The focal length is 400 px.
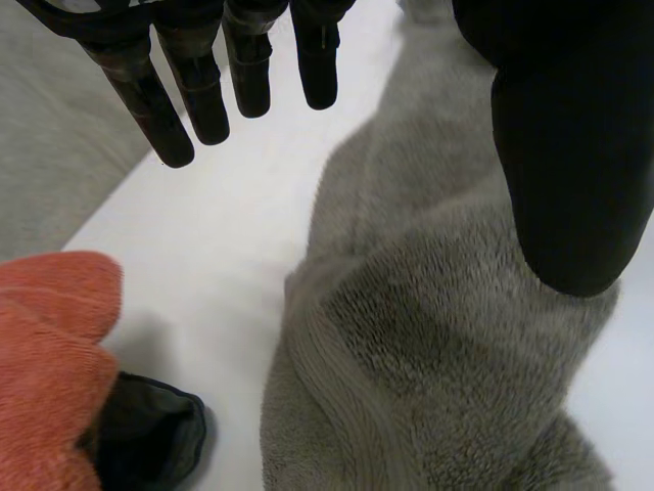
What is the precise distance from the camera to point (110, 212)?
0.564 metres

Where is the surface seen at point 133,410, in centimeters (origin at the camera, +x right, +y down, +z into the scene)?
(-12.3, 10.2, 25.1)

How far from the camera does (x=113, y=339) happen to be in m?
0.362

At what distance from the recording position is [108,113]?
58.1 cm

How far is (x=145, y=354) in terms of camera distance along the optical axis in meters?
0.329

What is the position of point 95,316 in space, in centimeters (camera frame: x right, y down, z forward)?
(-12.9, 3.7, 22.0)

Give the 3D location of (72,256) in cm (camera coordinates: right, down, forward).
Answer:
(-16.5, 0.5, 25.7)

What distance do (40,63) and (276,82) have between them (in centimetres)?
30.2

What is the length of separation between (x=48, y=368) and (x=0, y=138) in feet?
1.534

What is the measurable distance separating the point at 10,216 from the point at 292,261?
1.430ft

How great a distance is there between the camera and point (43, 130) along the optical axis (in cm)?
52.7

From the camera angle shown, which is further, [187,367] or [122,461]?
[187,367]

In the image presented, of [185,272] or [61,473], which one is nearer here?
[61,473]

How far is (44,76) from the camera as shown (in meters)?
0.518

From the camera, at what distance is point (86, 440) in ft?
0.589

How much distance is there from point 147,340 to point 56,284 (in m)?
0.124

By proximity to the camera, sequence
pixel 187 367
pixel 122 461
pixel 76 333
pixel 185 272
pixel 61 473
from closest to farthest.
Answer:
pixel 61 473
pixel 76 333
pixel 122 461
pixel 187 367
pixel 185 272

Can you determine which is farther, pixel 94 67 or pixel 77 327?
pixel 94 67

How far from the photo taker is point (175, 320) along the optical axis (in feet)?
1.114

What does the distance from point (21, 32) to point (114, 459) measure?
0.532 metres

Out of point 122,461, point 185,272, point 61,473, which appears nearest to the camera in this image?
point 61,473

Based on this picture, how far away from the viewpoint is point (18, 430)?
0.159 metres

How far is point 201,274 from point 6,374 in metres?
0.193
